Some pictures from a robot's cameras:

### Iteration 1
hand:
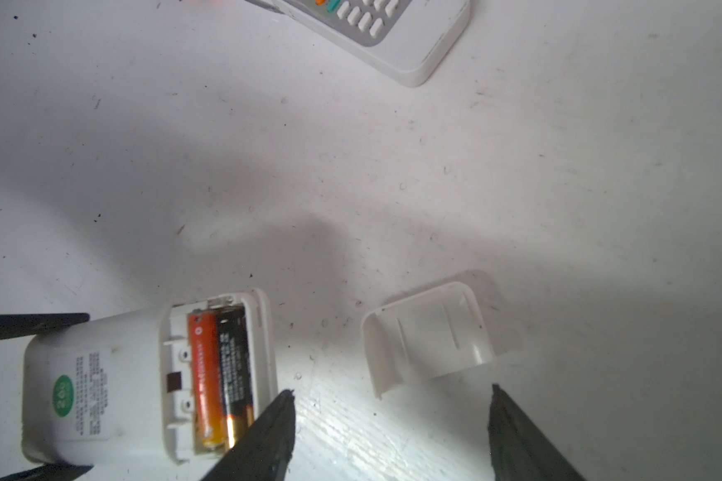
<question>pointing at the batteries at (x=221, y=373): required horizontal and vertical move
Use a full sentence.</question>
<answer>In the plane perpendicular to the gripper's axis, the tool must move to align with the batteries at (x=221, y=373) by 5.8 centimetres left and 0.7 centimetres up.</answer>
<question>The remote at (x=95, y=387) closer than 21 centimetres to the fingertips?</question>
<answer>yep</answer>

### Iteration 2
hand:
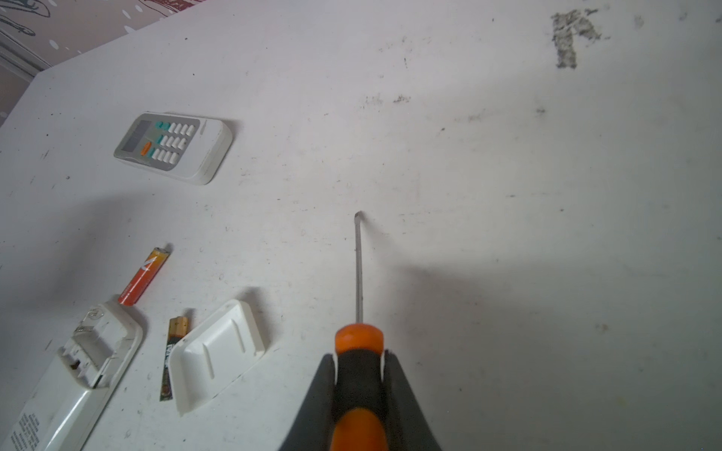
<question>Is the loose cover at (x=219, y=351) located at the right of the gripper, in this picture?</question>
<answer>nope</answer>
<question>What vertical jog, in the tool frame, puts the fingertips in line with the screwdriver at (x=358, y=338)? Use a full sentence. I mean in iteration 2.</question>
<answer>According to the wrist camera, the screwdriver at (x=358, y=338) sits relative to the claw's center line at 1.3 centimetres up.</answer>

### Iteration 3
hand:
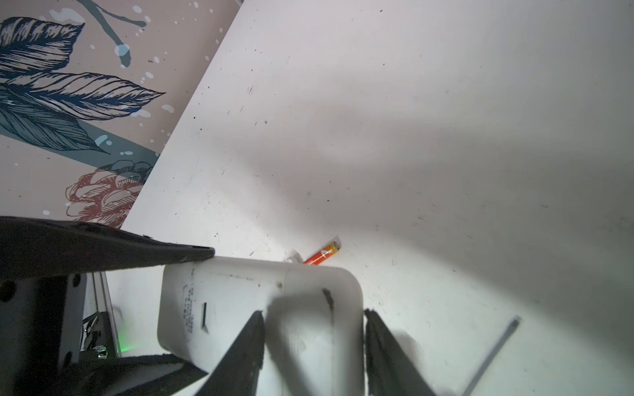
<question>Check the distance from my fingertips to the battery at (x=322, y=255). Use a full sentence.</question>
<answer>The separation between the fingertips and the battery at (x=322, y=255) measures 13.8 centimetres.</answer>

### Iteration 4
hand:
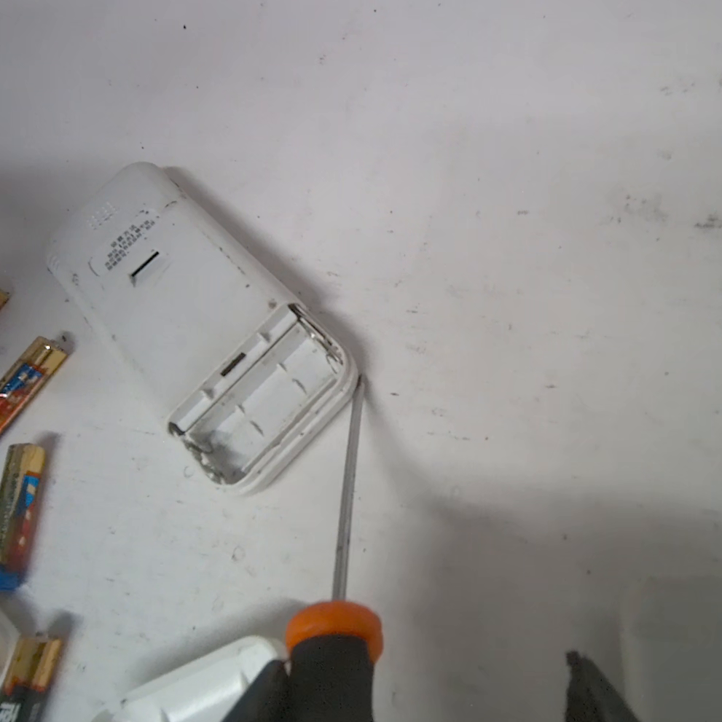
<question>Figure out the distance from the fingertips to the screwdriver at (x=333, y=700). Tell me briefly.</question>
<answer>Distance from the fingertips to the screwdriver at (x=333, y=700): 2.5 centimetres.</answer>
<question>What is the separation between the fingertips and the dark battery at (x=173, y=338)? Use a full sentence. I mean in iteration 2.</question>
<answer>The gap between the jaw tips and the dark battery at (x=173, y=338) is about 13.2 centimetres.</answer>
